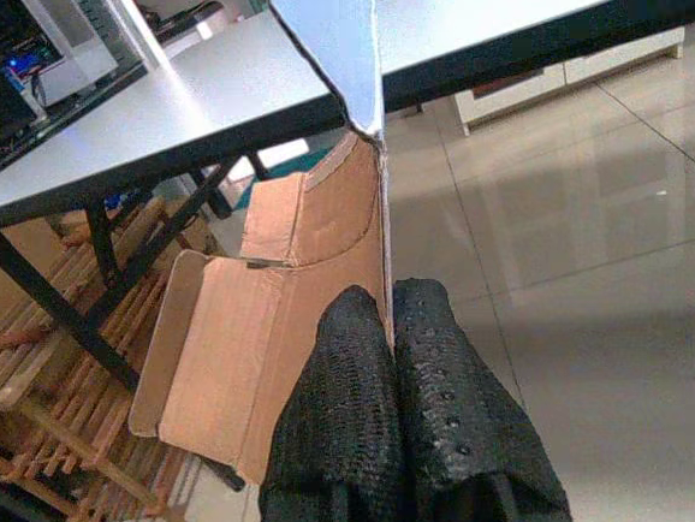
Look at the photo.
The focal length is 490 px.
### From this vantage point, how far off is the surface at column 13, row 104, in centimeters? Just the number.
114.6

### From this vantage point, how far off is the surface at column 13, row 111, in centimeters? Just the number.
114.1

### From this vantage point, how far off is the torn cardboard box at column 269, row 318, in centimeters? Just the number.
21.3

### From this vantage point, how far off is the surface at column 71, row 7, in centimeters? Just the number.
143.3

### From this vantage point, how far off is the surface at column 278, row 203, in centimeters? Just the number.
22.8

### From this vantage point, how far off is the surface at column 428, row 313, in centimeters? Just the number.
7.8

